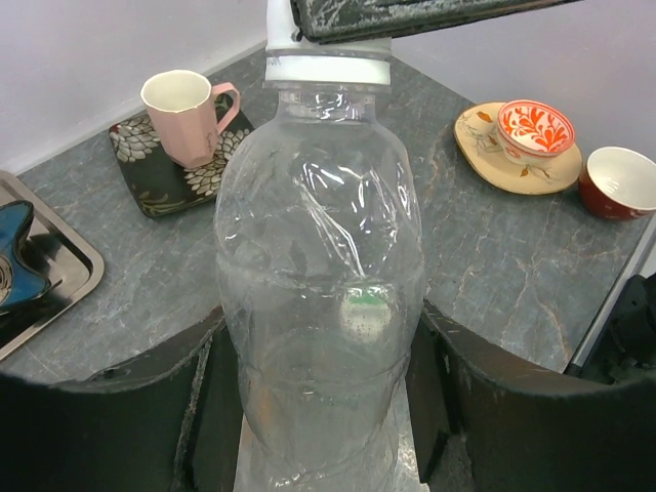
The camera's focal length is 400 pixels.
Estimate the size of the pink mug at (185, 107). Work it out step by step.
Actual size ≈ 10.7 cm
Endpoints: (163, 147), (203, 76)
Size in pixels = √((203 - 163)² + (147 - 76)²) = 81 px
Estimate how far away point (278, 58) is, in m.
0.092
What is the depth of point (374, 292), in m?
0.089
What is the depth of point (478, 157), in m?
0.618
